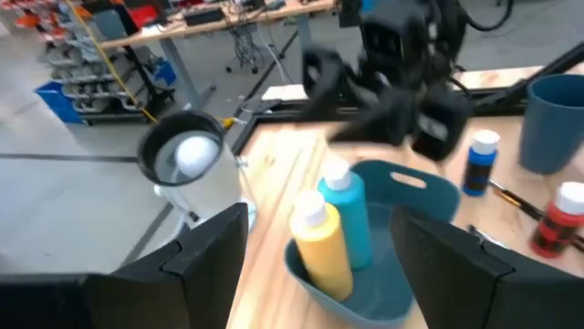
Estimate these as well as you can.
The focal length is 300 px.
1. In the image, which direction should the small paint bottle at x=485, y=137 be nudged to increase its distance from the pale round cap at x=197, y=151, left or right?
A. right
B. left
A
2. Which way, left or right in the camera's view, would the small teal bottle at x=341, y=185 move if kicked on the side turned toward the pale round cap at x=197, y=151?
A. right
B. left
A
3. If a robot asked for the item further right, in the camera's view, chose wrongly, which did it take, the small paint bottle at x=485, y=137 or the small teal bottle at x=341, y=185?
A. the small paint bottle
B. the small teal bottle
B
